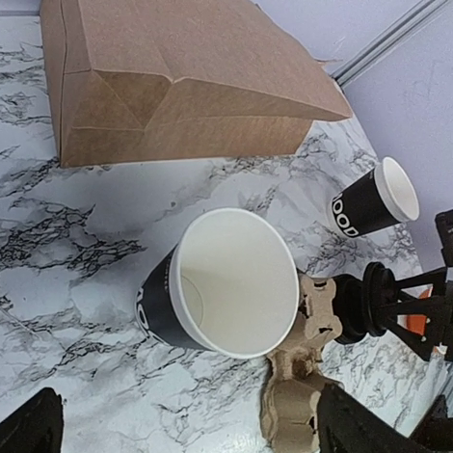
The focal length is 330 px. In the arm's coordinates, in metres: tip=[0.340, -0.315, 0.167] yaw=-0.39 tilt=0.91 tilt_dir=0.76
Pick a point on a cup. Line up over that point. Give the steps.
Cup: at (222, 294)
Going straight down, the gripper lands at: (92, 378)
Offset right in the image ≈ 0.091 m
Offset up in the image ≈ 0.067 m
Image right, in the arm's axes = (cos(yaw), sin(yaw)) = (cos(-0.39), sin(-0.39)) = (0.925, -0.380)
Image up, in the arm's axes = (-sin(yaw), cos(yaw)) = (0.380, 0.925)
Move = offset right * image right + offset up * image up = 0.091 * (0.925, -0.380) + 0.067 * (0.380, 0.925) = (0.110, 0.027) m
Target = tip + move = (0.340, -0.315) + (0.110, 0.027) = (0.450, -0.288) m
Distance to move = sqrt(0.110^2 + 0.027^2) = 0.113 m
Lined up already (within 0.02 m)? 0.113 >= 0.02, so no
